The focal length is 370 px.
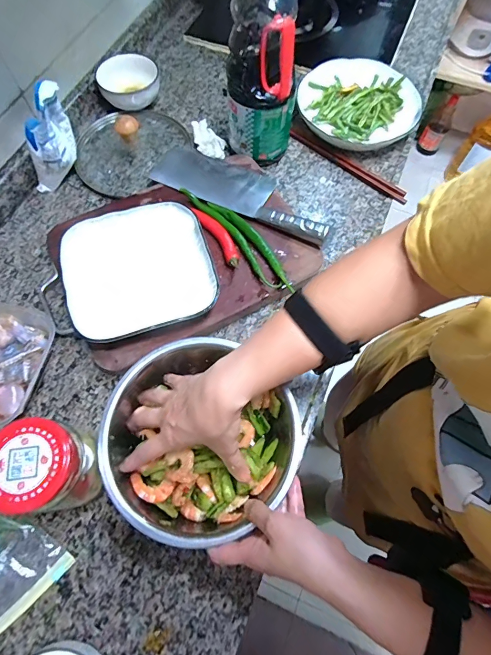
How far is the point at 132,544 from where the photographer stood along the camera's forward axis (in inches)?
17.34

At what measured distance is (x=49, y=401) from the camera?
1.654 feet

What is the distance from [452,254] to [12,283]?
593mm

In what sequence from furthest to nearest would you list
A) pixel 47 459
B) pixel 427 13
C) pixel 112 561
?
1. pixel 427 13
2. pixel 112 561
3. pixel 47 459

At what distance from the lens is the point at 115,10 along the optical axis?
2.330ft

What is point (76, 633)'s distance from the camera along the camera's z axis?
40.5 centimetres

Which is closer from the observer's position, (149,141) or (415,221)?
(415,221)

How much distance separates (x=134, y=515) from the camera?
38.6 cm

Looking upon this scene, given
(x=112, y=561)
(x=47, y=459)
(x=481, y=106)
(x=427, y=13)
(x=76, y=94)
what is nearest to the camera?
(x=47, y=459)

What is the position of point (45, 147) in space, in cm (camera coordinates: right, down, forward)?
(-30.1, -27.1, 56.1)

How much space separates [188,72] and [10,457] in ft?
2.597

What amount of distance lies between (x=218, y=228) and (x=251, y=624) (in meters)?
1.146

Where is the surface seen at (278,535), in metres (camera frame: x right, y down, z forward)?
(0.030, 0.189, 0.339)

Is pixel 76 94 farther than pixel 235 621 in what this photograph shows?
Yes

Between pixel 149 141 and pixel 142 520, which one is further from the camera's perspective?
pixel 149 141

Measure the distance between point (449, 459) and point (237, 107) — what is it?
554mm

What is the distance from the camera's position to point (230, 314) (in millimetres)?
524

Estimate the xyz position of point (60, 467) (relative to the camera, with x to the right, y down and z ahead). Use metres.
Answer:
(-0.172, 0.130, 0.348)

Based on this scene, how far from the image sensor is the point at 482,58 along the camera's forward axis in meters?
1.422

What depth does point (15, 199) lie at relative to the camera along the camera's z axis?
2.040 feet

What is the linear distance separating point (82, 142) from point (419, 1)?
85.8 cm

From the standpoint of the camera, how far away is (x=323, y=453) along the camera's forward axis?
123.8 cm

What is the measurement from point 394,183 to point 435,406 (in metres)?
0.452
